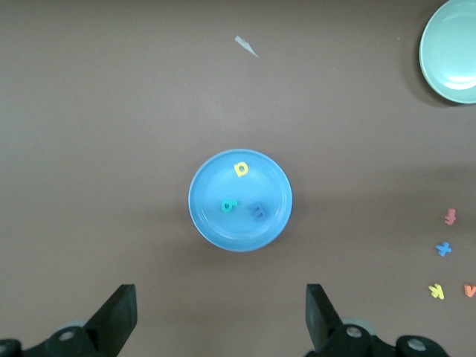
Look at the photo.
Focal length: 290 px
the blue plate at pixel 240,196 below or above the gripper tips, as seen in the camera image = above
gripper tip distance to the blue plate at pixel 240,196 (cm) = 40.6
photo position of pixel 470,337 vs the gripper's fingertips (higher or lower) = lower
